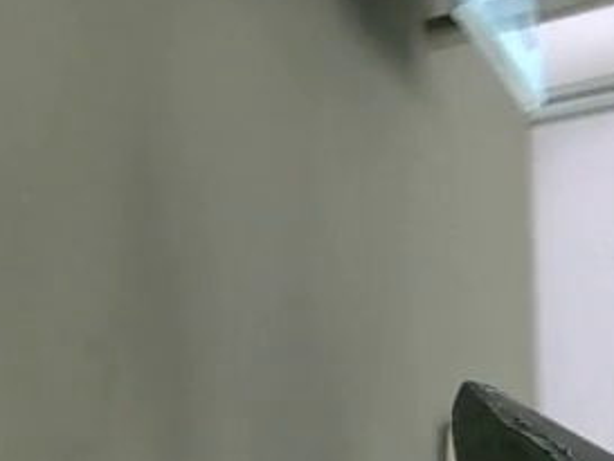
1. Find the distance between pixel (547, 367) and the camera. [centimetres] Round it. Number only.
94
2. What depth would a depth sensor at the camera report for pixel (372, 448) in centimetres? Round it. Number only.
47
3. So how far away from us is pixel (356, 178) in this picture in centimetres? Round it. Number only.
50
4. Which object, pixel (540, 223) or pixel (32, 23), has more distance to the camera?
pixel (540, 223)
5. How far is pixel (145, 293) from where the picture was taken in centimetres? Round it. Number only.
31
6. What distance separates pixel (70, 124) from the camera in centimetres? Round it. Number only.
28
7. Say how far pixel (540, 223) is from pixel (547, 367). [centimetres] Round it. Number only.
17
